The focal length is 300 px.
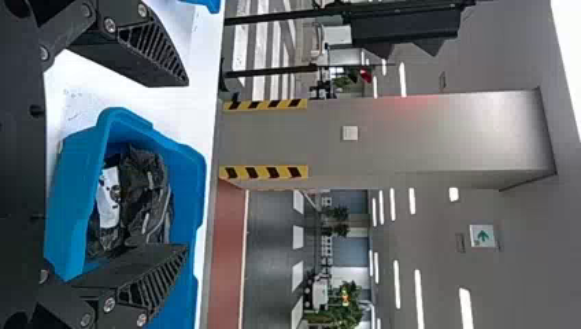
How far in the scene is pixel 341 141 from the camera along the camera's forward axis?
254.2cm

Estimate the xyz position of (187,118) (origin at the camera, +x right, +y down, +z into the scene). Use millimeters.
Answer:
(-223, -92, 614)

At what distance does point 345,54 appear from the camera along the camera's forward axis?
33.584 ft

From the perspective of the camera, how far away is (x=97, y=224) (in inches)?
12.91

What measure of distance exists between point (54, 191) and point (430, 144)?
2.525m

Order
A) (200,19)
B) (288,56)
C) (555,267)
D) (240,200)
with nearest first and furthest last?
(200,19), (555,267), (240,200), (288,56)

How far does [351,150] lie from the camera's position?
2510 millimetres

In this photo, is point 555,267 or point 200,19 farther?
point 555,267

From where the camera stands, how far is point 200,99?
0.680 metres

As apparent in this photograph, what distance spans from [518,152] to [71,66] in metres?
2.803

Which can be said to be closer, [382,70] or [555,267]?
[555,267]

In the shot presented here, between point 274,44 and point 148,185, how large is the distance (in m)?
5.158

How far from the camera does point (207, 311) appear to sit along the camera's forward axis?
2.337 meters

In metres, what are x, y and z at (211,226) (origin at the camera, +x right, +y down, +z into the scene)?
(-0.684, 0.524, 2.439)

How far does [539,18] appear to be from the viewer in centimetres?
243.1

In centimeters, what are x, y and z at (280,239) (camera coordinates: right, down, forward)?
(-27.0, 138.2, 540.5)

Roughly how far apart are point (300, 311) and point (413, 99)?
7.166m

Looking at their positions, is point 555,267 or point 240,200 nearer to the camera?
point 555,267

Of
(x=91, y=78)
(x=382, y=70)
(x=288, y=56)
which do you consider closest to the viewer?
(x=91, y=78)

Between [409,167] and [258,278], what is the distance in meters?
2.572

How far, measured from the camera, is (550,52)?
2290 mm

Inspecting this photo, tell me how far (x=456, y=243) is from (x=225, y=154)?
3438mm

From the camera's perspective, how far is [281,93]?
17.979 ft
